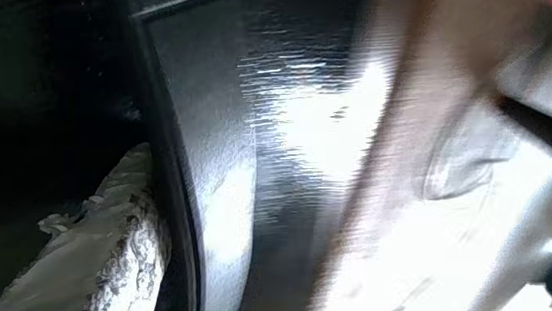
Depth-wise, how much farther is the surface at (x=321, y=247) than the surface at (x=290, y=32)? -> about 204 millimetres
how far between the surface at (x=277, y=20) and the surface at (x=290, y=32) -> about 19 millimetres
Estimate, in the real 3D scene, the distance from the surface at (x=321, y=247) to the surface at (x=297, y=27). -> about 276 millimetres
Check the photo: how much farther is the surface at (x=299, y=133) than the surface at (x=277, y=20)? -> about 84 millimetres
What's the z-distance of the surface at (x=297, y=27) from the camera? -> about 356 millimetres
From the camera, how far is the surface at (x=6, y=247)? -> about 286 millimetres
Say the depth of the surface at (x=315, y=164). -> about 465 millimetres
